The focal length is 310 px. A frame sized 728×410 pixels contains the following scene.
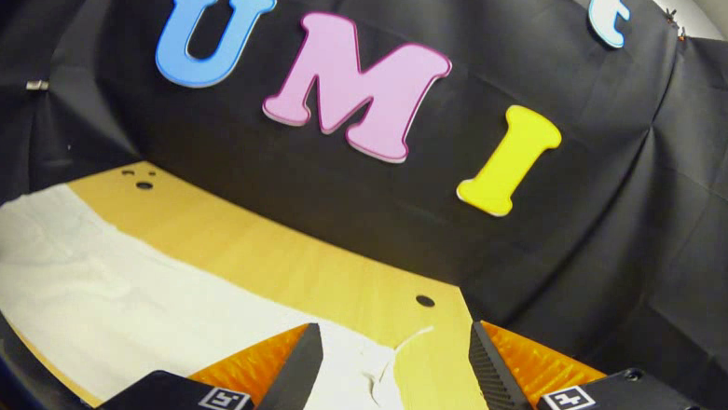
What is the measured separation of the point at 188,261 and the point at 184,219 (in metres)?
0.191

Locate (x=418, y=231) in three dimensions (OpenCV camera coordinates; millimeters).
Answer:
(141, 80, 771)

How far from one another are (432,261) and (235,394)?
78.6cm

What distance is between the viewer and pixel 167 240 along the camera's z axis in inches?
21.57

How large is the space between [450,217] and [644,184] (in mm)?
601

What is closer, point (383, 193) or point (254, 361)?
point (254, 361)

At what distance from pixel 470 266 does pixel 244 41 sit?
90.6 centimetres

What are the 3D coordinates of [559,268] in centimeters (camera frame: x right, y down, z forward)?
(57.1, 22.1, 72.9)

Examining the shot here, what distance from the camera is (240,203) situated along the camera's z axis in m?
0.804

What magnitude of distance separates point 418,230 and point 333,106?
1.352 ft

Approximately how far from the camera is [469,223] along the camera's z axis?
29.09 inches

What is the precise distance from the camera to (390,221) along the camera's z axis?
76.6 centimetres

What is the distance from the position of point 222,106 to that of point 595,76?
95.5cm

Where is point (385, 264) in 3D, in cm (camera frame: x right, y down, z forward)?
(5.9, 19.3, 84.0)

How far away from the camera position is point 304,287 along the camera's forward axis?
0.608m

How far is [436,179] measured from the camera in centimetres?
69.5

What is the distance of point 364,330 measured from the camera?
0.539 metres

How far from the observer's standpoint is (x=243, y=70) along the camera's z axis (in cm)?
61.3

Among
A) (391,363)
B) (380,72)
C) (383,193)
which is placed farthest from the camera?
(383,193)

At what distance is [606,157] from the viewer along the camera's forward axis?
60.0 cm

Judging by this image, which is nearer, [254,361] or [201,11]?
[254,361]

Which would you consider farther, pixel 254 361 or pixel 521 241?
pixel 521 241

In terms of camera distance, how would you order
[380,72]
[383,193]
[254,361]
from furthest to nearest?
[383,193] > [380,72] > [254,361]
